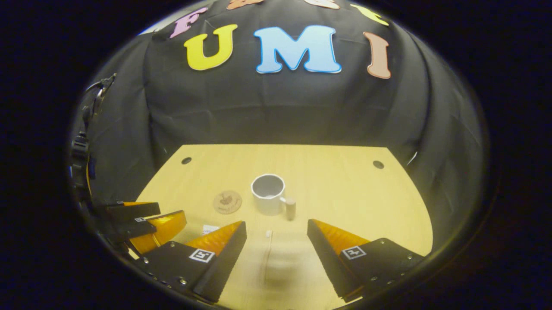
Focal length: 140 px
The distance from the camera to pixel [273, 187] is thirty-six centimetres.
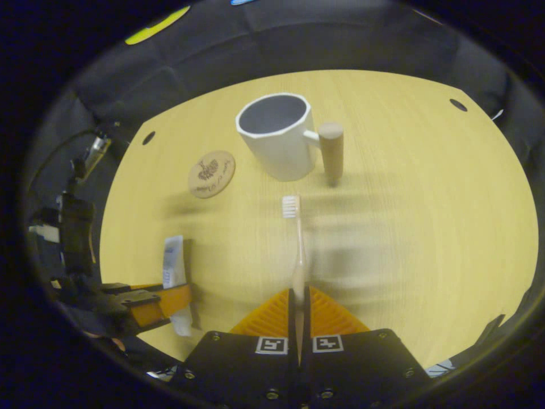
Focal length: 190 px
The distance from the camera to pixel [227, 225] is twenty-five centimetres.
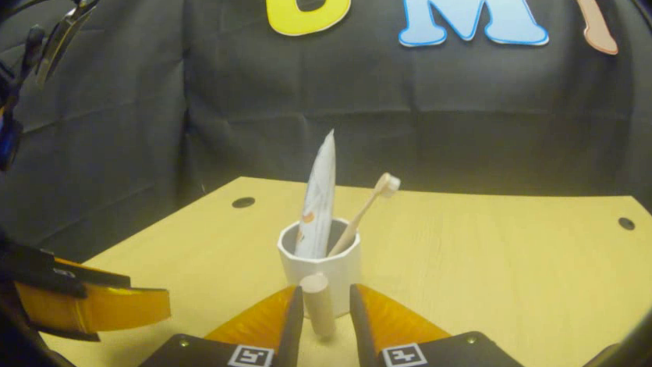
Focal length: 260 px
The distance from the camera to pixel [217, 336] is eight centimetres.
